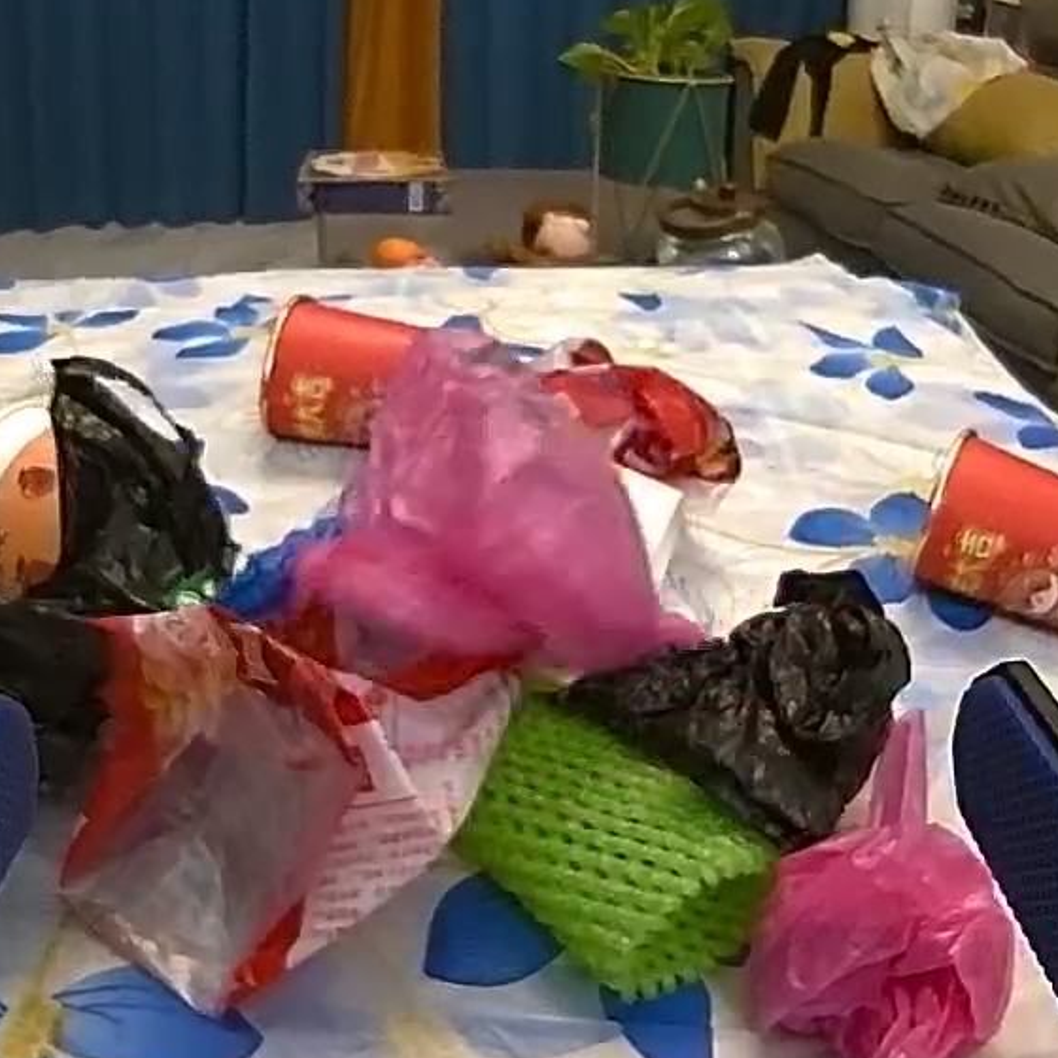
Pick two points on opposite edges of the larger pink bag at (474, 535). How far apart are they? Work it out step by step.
Physical size ≈ 9.7 cm
Opposite edges: (357, 470), (674, 647)
Size in the image = √((674 - 357)² + (647 - 470)²) = 363 px
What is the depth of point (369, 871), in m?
0.24
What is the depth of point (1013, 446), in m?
0.54
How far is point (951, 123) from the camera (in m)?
2.61
